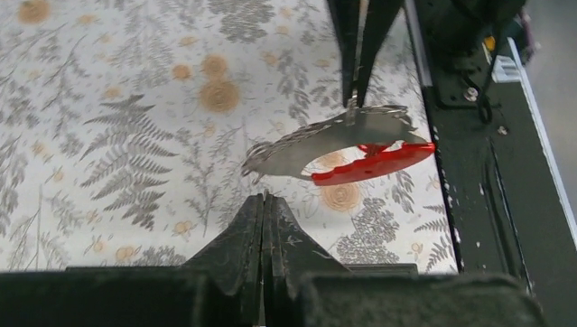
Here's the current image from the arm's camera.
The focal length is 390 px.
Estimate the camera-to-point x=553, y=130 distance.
0.450 meters.
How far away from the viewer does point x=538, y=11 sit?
0.519 meters.
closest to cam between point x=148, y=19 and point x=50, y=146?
Point x=50, y=146.
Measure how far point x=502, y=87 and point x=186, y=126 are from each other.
0.372 meters.
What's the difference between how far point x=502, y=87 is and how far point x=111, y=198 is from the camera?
0.080 meters.
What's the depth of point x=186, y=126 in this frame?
0.422 meters.
